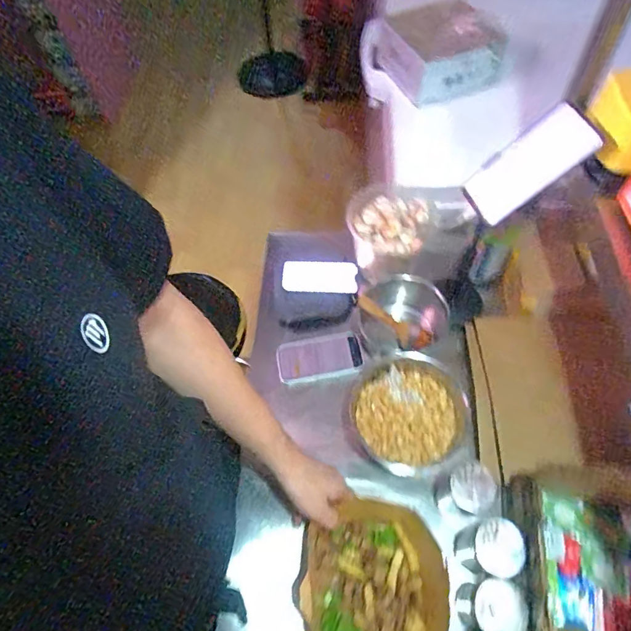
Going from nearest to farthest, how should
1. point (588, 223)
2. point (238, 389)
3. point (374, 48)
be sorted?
point (238, 389)
point (588, 223)
point (374, 48)

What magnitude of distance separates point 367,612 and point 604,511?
37.5 centimetres

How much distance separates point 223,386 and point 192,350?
2.24 inches

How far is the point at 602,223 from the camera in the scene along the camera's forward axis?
2.164ft

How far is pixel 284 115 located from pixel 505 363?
0.756m

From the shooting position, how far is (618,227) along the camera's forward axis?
2.103ft

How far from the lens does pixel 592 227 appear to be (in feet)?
2.218

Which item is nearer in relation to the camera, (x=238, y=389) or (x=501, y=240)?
(x=238, y=389)

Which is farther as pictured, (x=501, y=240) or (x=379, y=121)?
(x=379, y=121)

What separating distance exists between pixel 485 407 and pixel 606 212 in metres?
0.347

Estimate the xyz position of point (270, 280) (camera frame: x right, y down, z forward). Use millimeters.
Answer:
(-91, -71, 923)

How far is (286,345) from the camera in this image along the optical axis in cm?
84.1

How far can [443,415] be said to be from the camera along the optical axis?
71.6cm

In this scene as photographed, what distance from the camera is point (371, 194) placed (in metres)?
0.847

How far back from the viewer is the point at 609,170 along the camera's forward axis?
59.8cm

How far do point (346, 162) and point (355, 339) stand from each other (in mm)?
462

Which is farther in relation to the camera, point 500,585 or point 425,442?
point 425,442

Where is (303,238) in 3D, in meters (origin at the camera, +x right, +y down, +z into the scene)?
(-0.026, -0.170, 0.995)

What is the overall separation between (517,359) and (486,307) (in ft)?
0.475

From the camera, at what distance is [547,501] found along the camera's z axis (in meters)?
0.665

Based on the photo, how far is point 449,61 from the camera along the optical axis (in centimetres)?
95.6

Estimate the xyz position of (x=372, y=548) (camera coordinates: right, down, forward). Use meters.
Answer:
(0.081, 0.329, 0.640)

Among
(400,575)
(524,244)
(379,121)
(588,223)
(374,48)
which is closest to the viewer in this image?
(400,575)
